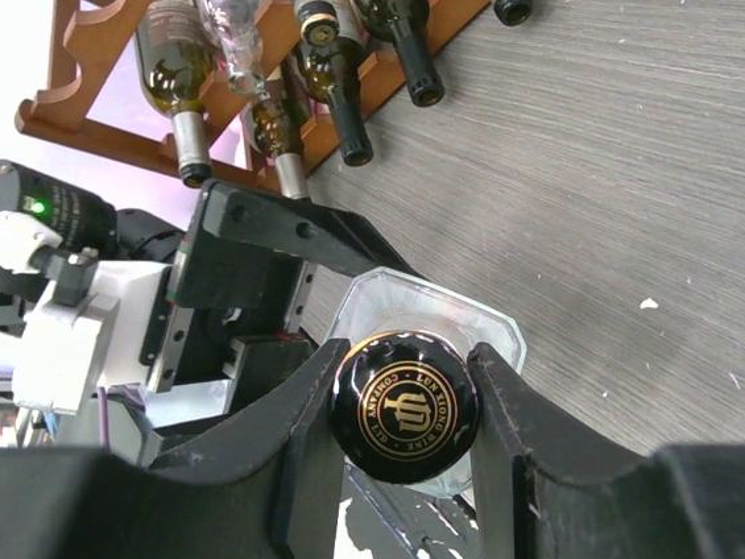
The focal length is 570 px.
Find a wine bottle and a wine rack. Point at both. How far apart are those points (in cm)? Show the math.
Wine bottle: at (328, 62), depth ≈ 55.0 cm
Wine rack: at (92, 32), depth ≈ 42.7 cm
Offset across the image ≈ 16.2 cm
Depth offset = 55.0 − 42.7 = 12.3 cm
Total distance = √(offset across the image² + depth offset²) = √(16.2² + 12.3²) = 20.3 cm
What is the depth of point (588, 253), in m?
0.386
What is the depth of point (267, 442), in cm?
8.0
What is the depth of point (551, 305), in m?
0.400
